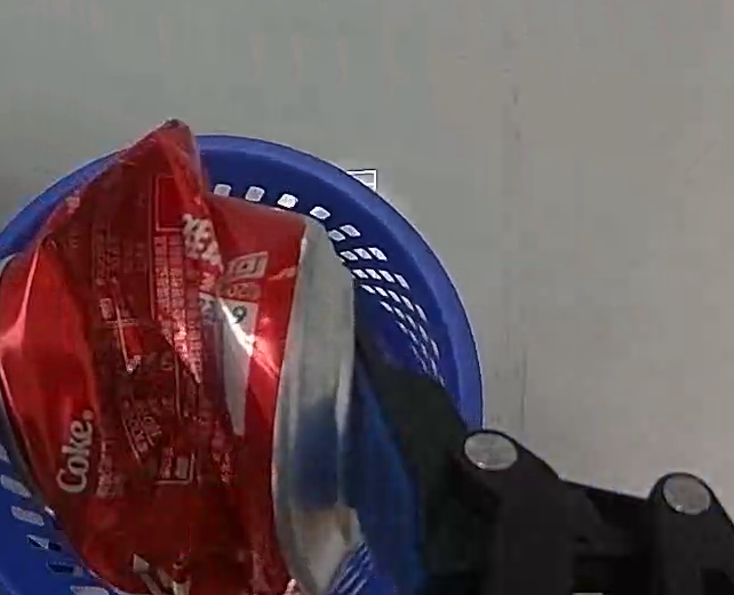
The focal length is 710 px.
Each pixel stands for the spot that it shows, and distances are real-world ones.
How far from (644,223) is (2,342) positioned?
541mm

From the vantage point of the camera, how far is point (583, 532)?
0.274 feet

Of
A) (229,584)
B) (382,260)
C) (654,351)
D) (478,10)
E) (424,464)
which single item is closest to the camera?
(424,464)

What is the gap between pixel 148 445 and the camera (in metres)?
0.10

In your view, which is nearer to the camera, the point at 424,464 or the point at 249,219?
the point at 424,464

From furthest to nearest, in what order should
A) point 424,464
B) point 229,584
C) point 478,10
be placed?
point 478,10 > point 229,584 > point 424,464

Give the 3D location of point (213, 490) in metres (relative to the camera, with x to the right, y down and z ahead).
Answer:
(-0.022, 0.031, 0.106)

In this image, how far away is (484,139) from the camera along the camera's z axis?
57.7 cm

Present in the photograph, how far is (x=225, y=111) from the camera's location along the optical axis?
0.60m

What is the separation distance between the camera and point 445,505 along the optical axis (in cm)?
8.3

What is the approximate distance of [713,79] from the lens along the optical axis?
0.57 meters

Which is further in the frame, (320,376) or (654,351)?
(654,351)

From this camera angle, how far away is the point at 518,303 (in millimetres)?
550

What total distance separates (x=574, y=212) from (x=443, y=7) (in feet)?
0.73

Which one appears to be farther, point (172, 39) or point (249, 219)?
point (172, 39)

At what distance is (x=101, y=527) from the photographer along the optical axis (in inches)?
4.02

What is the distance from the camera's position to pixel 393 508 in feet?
0.29

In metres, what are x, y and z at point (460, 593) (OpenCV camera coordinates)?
(0.012, 0.034, 0.076)

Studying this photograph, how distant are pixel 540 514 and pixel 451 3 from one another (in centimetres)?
60.2

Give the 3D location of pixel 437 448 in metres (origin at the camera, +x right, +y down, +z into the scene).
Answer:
(0.010, 0.020, 0.091)

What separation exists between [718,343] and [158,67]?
56.3cm

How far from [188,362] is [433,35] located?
1.835 feet

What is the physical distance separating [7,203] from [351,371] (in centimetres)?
60.9
